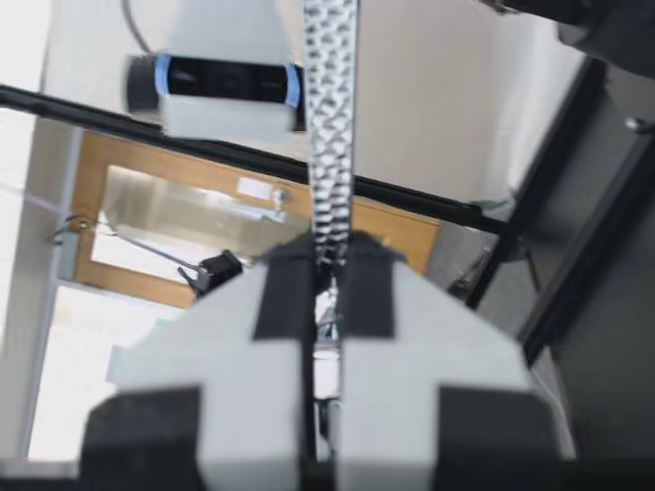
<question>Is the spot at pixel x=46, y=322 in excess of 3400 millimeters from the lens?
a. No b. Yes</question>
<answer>b</answer>
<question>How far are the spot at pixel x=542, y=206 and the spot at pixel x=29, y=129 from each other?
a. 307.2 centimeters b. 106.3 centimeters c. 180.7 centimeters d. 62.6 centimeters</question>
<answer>a</answer>
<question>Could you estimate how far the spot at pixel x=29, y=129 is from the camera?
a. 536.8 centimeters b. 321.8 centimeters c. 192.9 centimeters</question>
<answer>b</answer>
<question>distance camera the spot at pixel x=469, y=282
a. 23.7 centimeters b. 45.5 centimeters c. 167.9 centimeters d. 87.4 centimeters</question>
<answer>d</answer>
